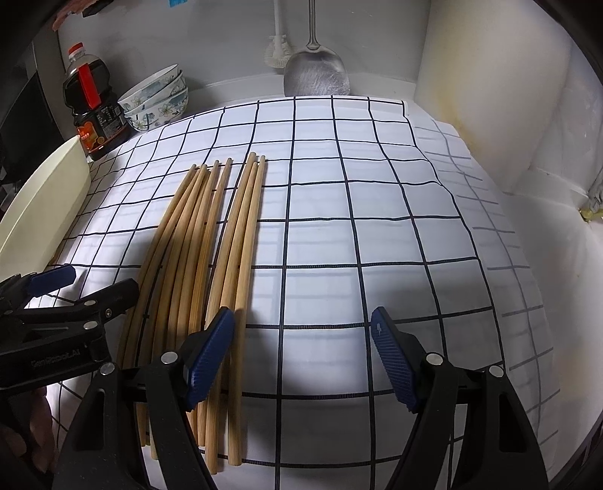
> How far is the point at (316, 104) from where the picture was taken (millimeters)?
It's about 244 millimetres away.
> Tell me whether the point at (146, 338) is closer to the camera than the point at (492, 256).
Yep
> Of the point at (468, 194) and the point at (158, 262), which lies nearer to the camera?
The point at (158, 262) is the nearer one.
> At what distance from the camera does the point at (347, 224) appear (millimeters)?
161 millimetres.
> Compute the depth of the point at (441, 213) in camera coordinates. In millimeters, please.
Somewhere near 159 millimetres.
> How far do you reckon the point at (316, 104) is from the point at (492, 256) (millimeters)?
254 millimetres or so.
